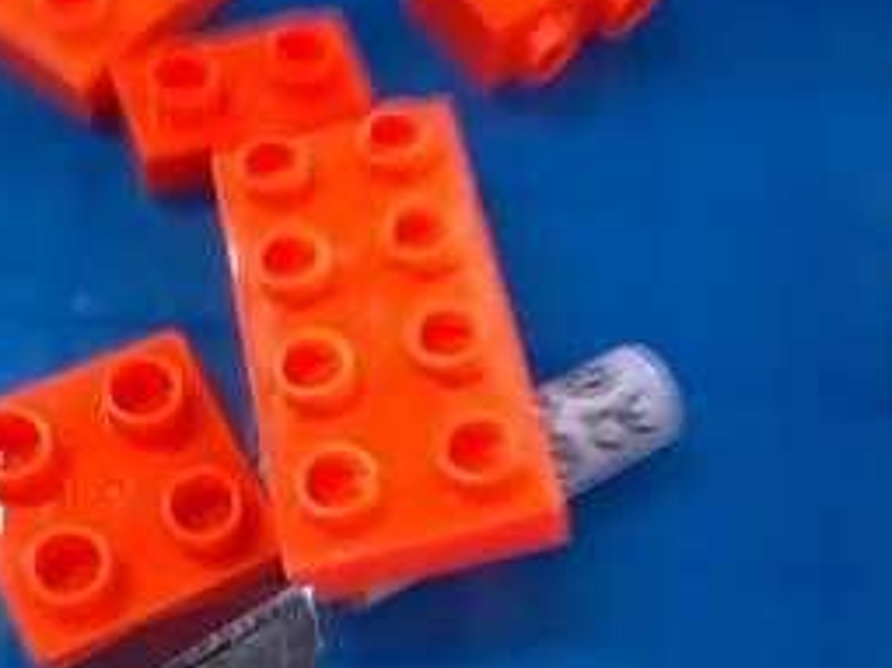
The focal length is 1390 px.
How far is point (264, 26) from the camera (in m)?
0.19
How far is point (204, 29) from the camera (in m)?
0.18
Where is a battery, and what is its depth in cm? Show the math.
Location: (603, 410)
Endpoints: (586, 365), (634, 462)
Size in the image = √((634 - 586)² + (462 - 365)²) = 108 px
Actual size ≈ 1.3 cm
Depth = focal length × actual size / size in the image = 1390 × 1.3 / 108 = 16.7 cm
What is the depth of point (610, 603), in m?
0.17
